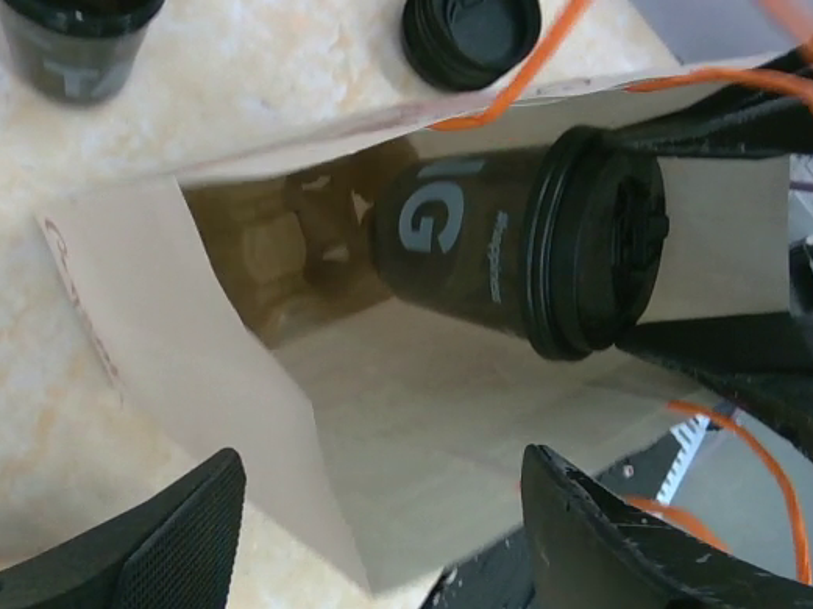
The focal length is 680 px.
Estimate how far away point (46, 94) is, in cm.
39.1
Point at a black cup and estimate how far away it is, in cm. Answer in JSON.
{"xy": [520, 233], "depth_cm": 23.1}
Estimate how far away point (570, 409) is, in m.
0.28
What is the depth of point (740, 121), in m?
0.19
